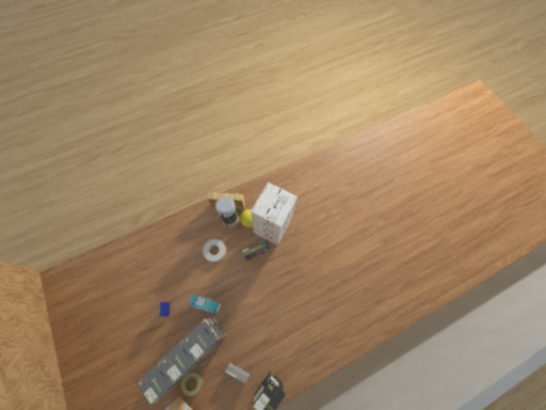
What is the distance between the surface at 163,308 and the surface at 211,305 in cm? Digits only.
13.5
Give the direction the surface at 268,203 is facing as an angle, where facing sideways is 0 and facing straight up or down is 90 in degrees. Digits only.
90
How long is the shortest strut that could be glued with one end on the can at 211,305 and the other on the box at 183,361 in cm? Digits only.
1.2
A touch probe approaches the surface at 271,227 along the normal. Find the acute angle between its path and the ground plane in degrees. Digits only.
1
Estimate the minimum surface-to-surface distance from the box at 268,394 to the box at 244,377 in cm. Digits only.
3.3
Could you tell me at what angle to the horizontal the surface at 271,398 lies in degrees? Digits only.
0
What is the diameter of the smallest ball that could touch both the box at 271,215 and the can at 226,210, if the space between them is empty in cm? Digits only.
6.3
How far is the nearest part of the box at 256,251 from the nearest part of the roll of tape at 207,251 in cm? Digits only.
5.3
